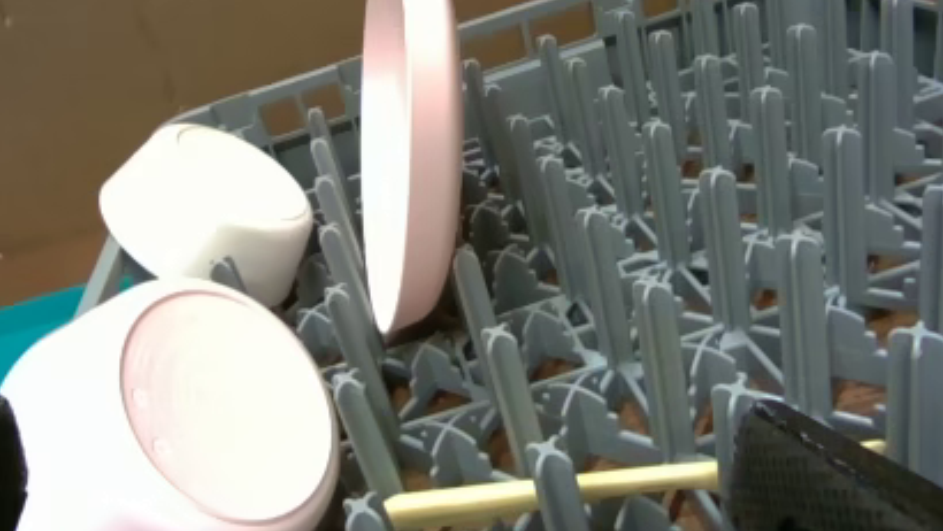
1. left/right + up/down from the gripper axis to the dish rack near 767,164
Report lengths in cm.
right by 18.9 cm; down by 7.9 cm
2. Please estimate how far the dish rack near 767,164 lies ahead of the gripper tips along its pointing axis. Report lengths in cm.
25.8 cm
